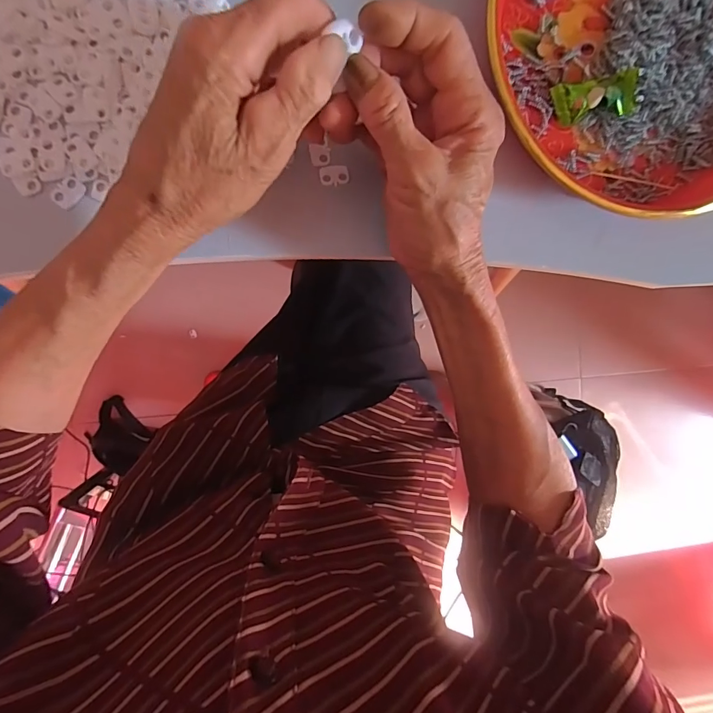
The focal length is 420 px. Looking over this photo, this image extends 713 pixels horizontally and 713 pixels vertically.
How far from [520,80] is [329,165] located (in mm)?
136

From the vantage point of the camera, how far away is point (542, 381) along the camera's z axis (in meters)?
1.079

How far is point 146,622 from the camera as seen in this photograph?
219mm

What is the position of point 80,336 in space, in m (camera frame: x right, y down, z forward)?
(-0.136, -0.010, 0.206)

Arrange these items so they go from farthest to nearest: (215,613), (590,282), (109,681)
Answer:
(590,282), (215,613), (109,681)

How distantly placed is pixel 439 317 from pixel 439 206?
0.072 m

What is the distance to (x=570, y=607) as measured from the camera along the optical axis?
0.246m

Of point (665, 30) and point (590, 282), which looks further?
point (590, 282)

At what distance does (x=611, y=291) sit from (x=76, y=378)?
3.632 feet

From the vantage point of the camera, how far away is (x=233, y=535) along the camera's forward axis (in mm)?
293

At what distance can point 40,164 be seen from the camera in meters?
0.231

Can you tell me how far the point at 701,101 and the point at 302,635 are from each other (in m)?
0.414

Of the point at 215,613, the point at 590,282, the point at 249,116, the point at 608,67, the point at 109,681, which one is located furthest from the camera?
the point at 590,282

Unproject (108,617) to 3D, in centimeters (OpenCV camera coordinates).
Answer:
(-12.9, 13.5, 21.6)

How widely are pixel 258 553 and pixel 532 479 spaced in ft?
0.599

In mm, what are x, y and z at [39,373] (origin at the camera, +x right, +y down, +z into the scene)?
(-155, 8, 203)

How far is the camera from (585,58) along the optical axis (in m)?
0.273

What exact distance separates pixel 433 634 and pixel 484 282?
0.198 m

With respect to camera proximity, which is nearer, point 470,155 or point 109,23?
point 470,155

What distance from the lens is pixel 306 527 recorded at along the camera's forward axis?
30.6cm

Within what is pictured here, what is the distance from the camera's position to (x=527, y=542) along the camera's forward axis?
27.9 centimetres

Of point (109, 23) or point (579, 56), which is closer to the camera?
point (109, 23)

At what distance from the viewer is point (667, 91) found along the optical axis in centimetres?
27.4
